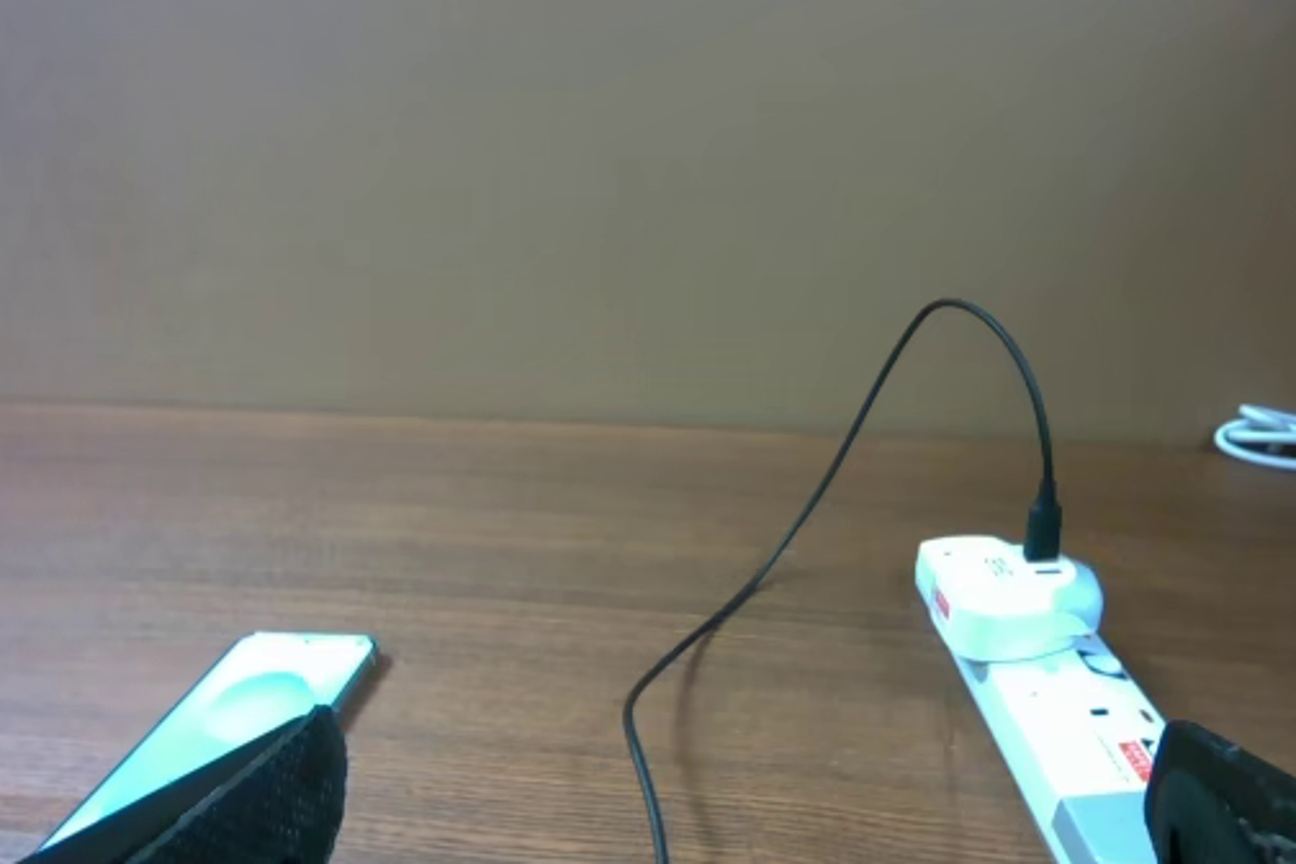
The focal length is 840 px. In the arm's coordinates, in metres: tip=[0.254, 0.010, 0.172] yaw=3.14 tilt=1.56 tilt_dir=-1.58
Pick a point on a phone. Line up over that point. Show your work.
Phone: at (284, 672)
Going straight down, the gripper lands: below the image
Offset right in the image ~ -0.204 m
Offset up in the image ~ 0.221 m
Image right, in the arm's axes = (cos(yaw), sin(yaw)) = (cos(3.14), sin(3.14)) = (-1.000, 0.002)
Image up, in the arm's axes = (-sin(yaw), cos(yaw)) = (-0.002, -1.000)
Move = offset right * image right + offset up * image up = -0.204 * (-1.000, 0.002) + 0.221 * (-0.002, -1.000) = (0.204, -0.221) m
Goal = tip + move = (0.254, 0.010) + (0.204, -0.221) = (0.458, -0.211) m
Length of the move = sqrt(0.204**2 + (-0.221)**2) = 0.301 m
Lined up to begin with (within 0.02 m)? 0.301 >= 0.02, so no
